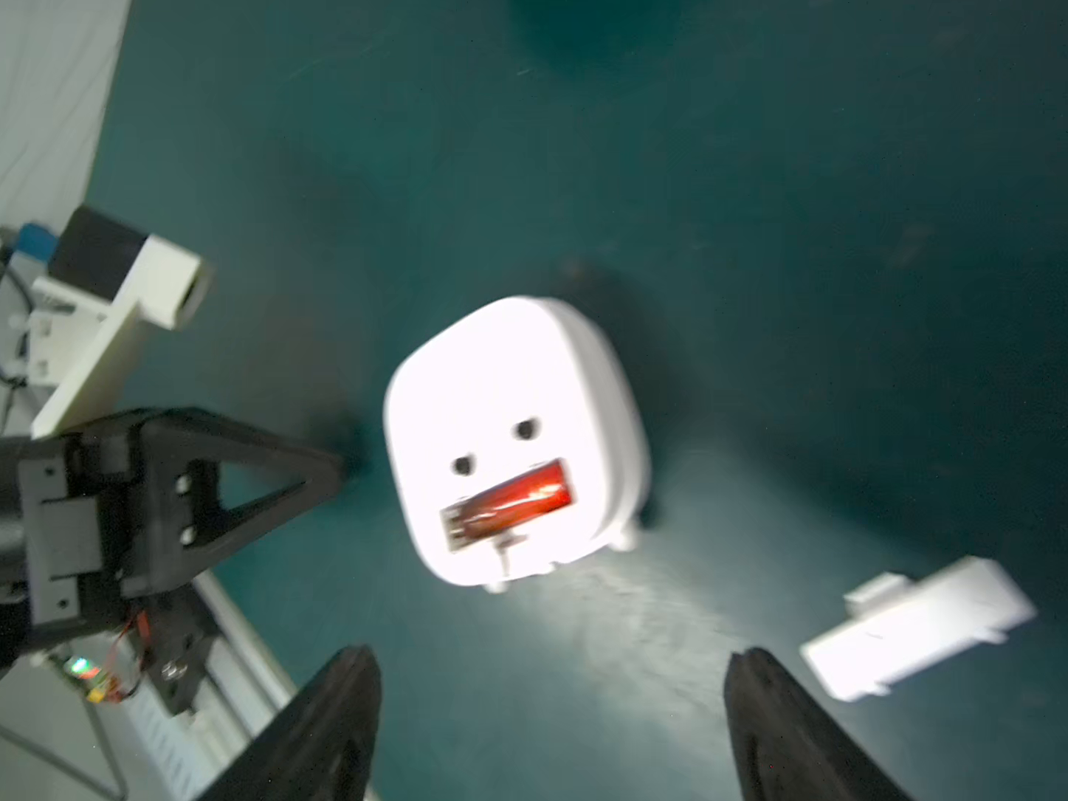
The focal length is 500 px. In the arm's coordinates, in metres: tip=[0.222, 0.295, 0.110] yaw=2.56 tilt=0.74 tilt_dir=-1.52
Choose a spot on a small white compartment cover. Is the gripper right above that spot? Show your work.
Small white compartment cover: pixel (914, 629)
Going straight down, the gripper lands at: (680, 575)
Gap right in the image: about 0.068 m
Gap up in the image: about -0.008 m
Image right, in the arm's axes = (cos(yaw), sin(yaw)) = (cos(2.56), sin(2.56)) = (-0.836, 0.549)
Image up, in the arm's axes = (-sin(yaw), cos(yaw)) = (-0.549, -0.836)
Move = gap right * image right + gap up * image up = 0.068 * (-0.836, 0.549) + (-0.008) * (-0.549, -0.836) = (-0.052, 0.044) m
New position = tip + move = (0.222, 0.295) + (-0.052, 0.044) = (0.170, 0.339) m
Distance to move = sqrt((-0.052)^2 + 0.044^2) = 0.068 m
Lined up (within 0.02 m)? 0.068 >= 0.02, so no
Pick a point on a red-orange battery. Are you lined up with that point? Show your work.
Red-orange battery: pixel (512, 507)
Going straight down, the gripper lands at: (680, 575)
Gap right in the image: about -0.049 m
Gap up in the image: about 0.024 m
Image right, in the arm's axes = (cos(yaw), sin(yaw)) = (cos(2.56), sin(2.56)) = (-0.836, 0.549)
Image up, in the arm's axes = (-sin(yaw), cos(yaw)) = (-0.549, -0.836)
Move = gap right * image right + gap up * image up = -0.049 * (-0.836, 0.549) + 0.024 * (-0.549, -0.836) = (0.028, -0.047) m
New position = tip + move = (0.222, 0.295) + (0.028, -0.047) = (0.250, 0.248) m
Distance to move = sqrt(0.028^2 + (-0.047)^2) = 0.055 m
Lined up (within 0.02 m)? 0.055 >= 0.02, so no
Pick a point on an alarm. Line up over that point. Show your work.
Alarm: pixel (508, 393)
Going straight down, the gripper lands at: (680, 575)
Gap right in the image: about -0.050 m
Gap up in the image: about 0.062 m
Image right, in the arm's axes = (cos(yaw), sin(yaw)) = (cos(2.56), sin(2.56)) = (-0.836, 0.549)
Image up, in the arm's axes = (-sin(yaw), cos(yaw)) = (-0.549, -0.836)
Move = gap right * image right + gap up * image up = -0.050 * (-0.836, 0.549) + 0.062 * (-0.549, -0.836) = (0.008, -0.079) m
New position = tip + move = (0.222, 0.295) + (0.008, -0.079) = (0.230, 0.216) m
Distance to move = sqrt(0.008^2 + (-0.079)^2) = 0.079 m
Lined up to begin with (within 0.02 m)? 0.079 >= 0.02, so no
